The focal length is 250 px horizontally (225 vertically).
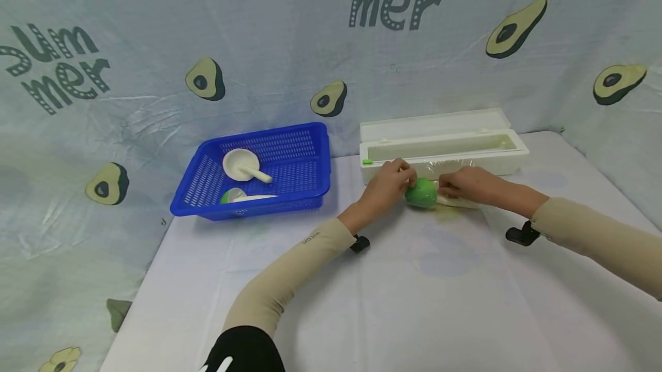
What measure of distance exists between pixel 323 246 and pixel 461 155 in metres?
0.352

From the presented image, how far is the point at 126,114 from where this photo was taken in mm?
519

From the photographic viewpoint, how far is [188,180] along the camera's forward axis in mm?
576

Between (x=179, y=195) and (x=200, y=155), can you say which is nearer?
(x=179, y=195)

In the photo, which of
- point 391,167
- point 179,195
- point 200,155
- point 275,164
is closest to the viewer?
point 391,167

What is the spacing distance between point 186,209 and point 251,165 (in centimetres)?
19.9

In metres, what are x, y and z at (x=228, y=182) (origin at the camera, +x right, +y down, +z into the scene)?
(-0.284, -0.012, 0.670)

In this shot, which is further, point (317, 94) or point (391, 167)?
point (317, 94)

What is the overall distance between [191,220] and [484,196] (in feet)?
2.122

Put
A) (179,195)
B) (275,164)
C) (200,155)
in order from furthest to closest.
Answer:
1. (275,164)
2. (200,155)
3. (179,195)

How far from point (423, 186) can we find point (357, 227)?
17.6 centimetres

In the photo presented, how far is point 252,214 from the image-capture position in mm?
599

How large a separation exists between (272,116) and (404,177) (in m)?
0.371

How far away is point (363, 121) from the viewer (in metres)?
0.632

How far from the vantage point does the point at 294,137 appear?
65.7cm

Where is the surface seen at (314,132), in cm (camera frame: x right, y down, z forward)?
(-5.1, -15.6, 64.5)

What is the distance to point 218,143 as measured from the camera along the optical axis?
658mm

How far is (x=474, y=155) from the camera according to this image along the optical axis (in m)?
0.511

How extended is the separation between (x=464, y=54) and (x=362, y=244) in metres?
0.462

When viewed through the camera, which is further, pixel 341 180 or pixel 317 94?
pixel 341 180

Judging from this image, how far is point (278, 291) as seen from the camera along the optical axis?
1.156 feet

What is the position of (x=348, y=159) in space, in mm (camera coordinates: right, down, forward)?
(41, -84, 685)

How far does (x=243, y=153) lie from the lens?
65.5 centimetres
